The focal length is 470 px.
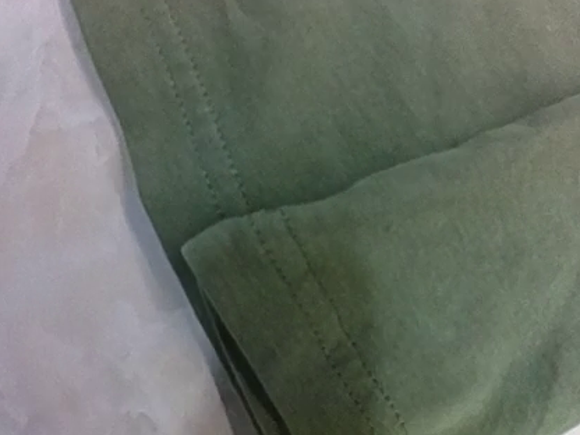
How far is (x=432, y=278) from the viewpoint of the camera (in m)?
0.100

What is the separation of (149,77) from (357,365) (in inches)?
3.21

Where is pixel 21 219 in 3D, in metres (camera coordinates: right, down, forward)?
(-0.069, 0.000, 0.109)

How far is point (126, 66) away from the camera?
107mm

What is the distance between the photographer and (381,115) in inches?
4.15

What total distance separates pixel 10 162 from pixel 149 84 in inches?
1.67

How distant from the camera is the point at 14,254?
0.109m

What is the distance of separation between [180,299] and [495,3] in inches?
4.28

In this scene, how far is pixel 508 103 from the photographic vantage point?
106 millimetres

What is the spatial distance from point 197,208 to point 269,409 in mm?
48

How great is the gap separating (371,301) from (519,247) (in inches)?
1.45

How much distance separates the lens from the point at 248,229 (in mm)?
101

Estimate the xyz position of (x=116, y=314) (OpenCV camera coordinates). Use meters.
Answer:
(-0.043, 0.023, 0.110)

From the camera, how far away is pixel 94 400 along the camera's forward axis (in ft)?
0.362

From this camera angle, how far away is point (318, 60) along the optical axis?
0.346ft

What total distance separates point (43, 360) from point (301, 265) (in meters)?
0.073

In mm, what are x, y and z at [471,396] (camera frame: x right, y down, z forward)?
(42, 41, 98)

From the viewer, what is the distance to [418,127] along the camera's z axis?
0.106 metres
